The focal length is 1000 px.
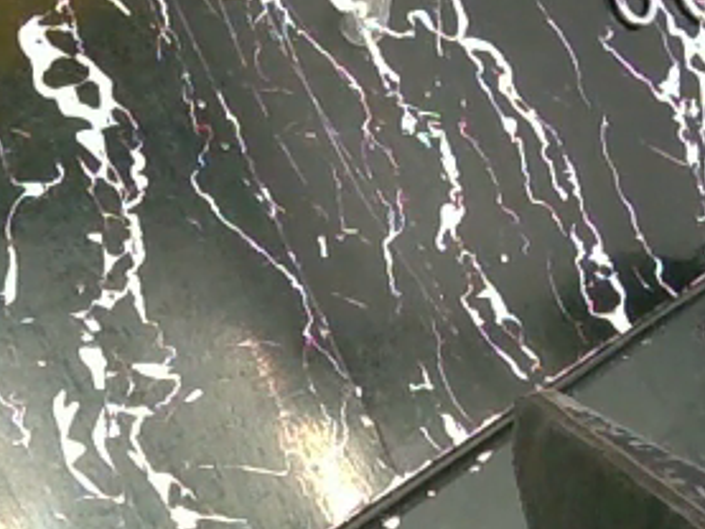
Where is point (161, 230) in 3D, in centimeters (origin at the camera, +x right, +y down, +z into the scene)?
(-6.6, -1.2, 33.6)

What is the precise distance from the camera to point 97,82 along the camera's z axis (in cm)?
33.5

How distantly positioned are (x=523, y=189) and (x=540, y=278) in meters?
0.039

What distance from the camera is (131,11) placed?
13.73 inches

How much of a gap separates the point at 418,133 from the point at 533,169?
0.060 m

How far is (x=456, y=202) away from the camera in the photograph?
41.0 cm

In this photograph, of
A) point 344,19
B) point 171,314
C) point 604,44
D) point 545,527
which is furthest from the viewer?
point 604,44

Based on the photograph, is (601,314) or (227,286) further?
(601,314)

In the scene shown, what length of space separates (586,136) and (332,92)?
0.133m

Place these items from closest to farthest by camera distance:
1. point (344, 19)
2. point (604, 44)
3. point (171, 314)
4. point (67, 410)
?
point (67, 410) < point (171, 314) < point (344, 19) < point (604, 44)

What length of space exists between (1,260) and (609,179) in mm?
277

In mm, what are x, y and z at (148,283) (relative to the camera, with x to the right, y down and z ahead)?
(-69, 6, 329)

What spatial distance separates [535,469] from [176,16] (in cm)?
26.1

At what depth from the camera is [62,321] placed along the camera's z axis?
310mm

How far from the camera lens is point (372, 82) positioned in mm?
400

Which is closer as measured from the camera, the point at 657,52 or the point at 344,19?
the point at 344,19

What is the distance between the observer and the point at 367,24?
404 mm

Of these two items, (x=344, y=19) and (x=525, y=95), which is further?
(x=525, y=95)

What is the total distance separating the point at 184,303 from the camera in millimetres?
335

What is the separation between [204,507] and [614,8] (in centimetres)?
31.3

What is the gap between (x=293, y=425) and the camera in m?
0.347

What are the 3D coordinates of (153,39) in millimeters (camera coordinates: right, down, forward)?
(-71, -80, 351)

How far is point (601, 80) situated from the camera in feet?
1.552
